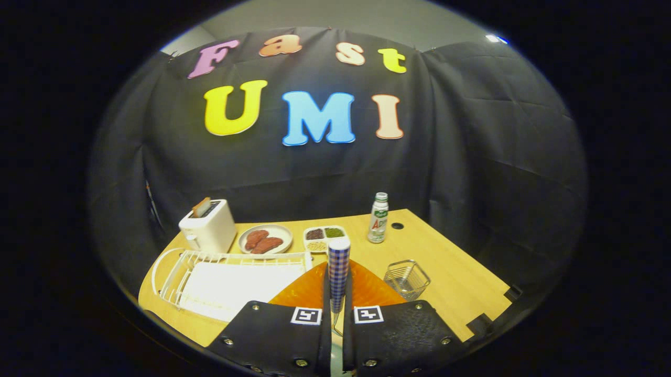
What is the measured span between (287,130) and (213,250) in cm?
65.5

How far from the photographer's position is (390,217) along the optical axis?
2.669 ft

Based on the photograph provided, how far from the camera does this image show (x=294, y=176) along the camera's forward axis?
31.93 inches

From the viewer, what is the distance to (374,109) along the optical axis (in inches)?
32.86

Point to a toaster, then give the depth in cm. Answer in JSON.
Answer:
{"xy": [208, 225], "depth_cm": 39.1}

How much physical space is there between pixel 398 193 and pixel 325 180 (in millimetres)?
481

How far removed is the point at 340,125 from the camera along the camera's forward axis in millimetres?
806

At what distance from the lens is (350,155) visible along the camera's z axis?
878 mm

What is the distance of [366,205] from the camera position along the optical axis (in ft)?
3.28

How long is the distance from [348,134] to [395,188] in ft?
1.55

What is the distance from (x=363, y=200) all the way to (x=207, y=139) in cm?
92.4

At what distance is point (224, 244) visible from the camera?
46.9 cm

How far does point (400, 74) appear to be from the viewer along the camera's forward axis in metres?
0.80

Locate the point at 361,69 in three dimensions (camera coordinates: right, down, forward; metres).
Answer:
(0.128, -0.835, 0.729)

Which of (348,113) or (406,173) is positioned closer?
(348,113)

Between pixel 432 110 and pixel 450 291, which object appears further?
pixel 432 110

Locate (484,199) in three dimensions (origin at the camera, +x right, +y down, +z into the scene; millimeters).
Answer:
(792, 28, 696)

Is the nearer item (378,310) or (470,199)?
(378,310)
